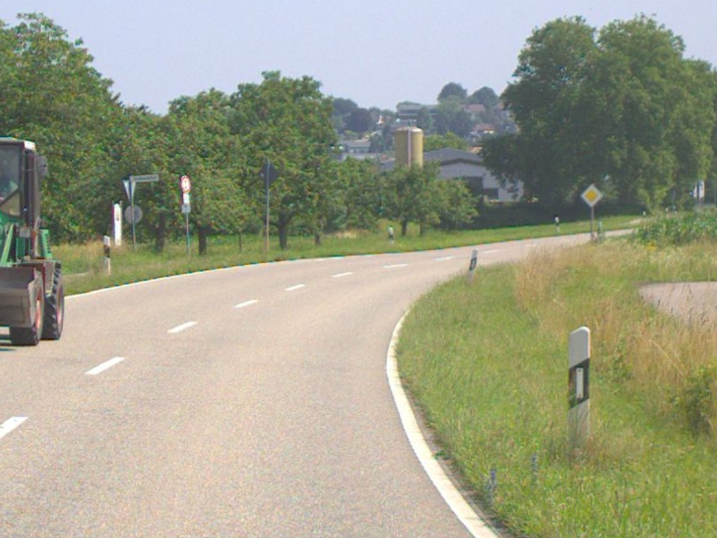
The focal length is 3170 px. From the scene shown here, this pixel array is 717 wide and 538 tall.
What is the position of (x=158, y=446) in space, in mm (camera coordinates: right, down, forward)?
(-1444, 1271, 22836)

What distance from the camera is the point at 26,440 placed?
2319cm

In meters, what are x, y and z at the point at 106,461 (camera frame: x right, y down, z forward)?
(-1.71, 1.30, 21.46)

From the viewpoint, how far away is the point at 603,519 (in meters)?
15.4

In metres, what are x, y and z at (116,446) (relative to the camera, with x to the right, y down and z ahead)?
(-1.74, 1.26, 22.67)

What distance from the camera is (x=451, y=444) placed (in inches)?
953

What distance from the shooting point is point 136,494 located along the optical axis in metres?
18.9

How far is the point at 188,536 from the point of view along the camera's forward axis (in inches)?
648

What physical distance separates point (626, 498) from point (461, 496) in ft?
9.47

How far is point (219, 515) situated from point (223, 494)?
1373 mm

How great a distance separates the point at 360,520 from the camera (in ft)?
58.0

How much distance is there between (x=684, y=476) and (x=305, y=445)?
5531 millimetres

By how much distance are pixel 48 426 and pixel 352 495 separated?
587 centimetres

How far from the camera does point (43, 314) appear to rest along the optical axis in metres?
38.7

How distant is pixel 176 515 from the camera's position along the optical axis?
17.7 metres

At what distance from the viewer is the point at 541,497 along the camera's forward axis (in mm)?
17411
